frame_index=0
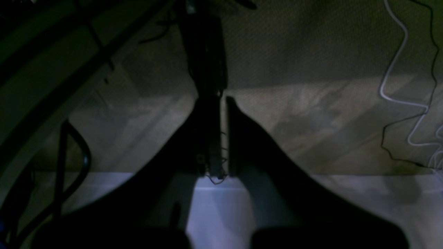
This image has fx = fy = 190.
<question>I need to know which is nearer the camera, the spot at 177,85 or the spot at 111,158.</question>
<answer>Pretty sure it's the spot at 177,85.</answer>
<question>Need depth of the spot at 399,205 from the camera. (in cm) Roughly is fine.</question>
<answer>Its depth is about 97 cm.</answer>
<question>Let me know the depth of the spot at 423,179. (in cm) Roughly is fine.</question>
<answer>Depth: 101 cm.</answer>
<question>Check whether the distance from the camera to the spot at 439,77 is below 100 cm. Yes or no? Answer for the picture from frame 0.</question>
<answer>Yes.</answer>
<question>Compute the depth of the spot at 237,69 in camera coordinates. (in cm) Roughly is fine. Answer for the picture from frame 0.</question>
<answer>Its depth is about 66 cm.</answer>
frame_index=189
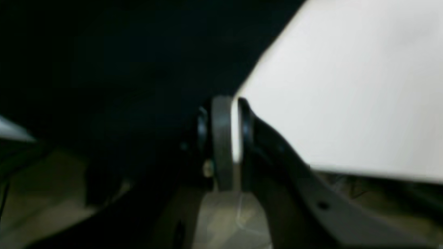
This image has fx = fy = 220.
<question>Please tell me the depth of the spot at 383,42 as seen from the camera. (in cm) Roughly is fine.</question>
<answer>Maybe 15 cm.</answer>
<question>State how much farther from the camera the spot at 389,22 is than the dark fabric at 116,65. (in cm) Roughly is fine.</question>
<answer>About 2 cm further away.</answer>
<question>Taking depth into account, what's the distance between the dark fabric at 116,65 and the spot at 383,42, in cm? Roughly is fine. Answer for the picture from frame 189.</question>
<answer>17 cm</answer>
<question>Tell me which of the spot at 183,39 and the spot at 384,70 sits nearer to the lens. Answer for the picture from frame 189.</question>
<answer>It's the spot at 183,39.</answer>
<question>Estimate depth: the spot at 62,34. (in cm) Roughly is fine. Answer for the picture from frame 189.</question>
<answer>Somewhere near 12 cm.</answer>
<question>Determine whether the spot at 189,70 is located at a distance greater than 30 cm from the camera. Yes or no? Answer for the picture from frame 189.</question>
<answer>No.</answer>
